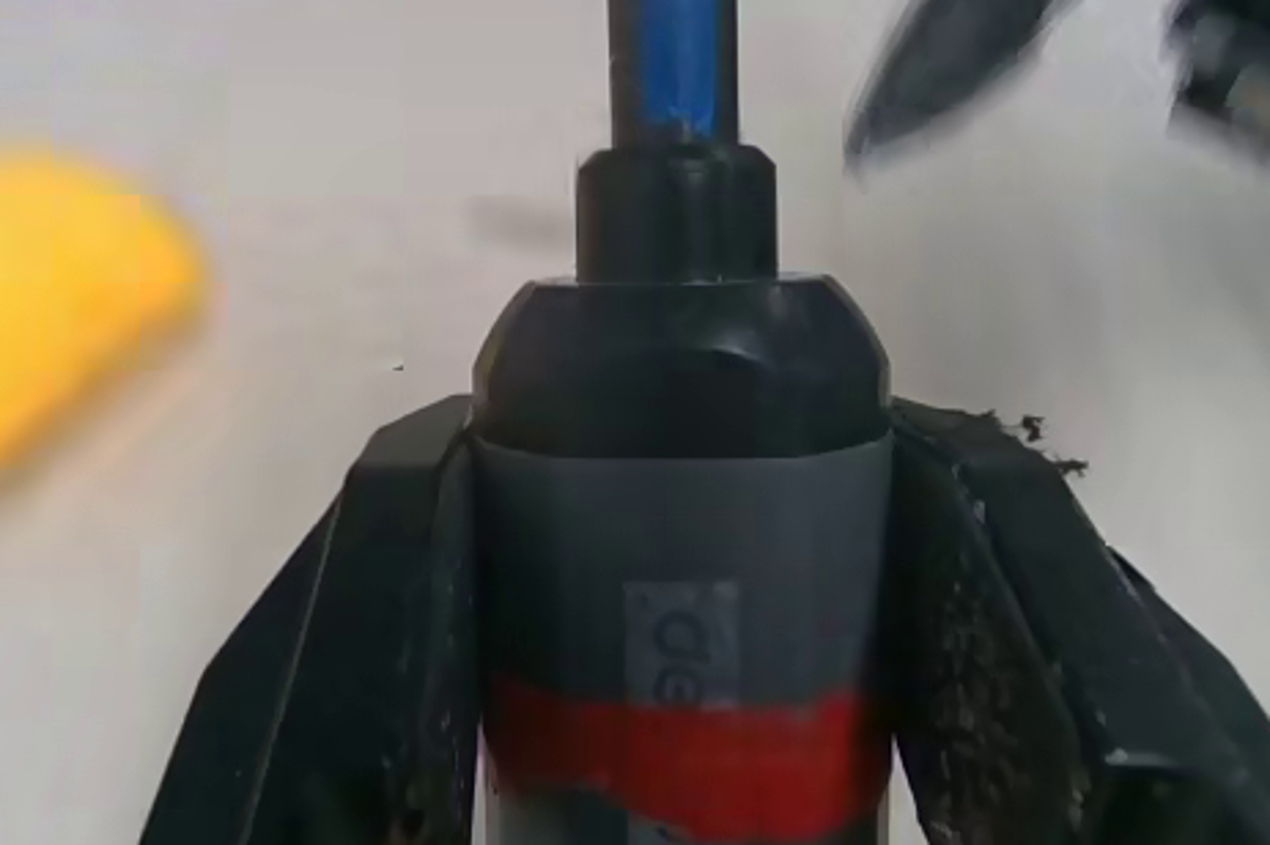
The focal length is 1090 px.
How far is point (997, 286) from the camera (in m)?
0.332
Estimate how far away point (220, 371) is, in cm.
29.8
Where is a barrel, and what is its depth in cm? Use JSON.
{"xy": [681, 495], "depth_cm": 7.5}
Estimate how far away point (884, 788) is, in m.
0.083
